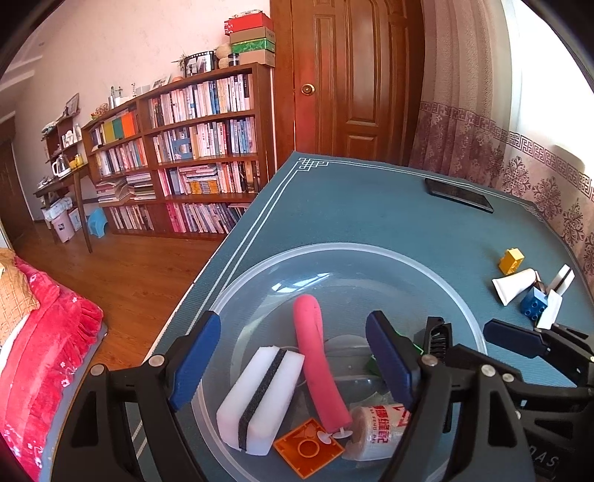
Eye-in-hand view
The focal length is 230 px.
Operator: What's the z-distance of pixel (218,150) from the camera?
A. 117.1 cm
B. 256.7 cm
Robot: A
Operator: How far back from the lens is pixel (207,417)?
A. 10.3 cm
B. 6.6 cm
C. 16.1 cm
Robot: A
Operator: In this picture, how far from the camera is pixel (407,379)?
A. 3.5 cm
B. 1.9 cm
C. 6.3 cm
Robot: C
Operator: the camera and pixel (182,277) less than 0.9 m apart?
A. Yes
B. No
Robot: B
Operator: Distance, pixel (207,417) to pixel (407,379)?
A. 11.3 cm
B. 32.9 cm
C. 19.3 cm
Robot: A
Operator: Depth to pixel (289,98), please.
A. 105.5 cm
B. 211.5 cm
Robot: A
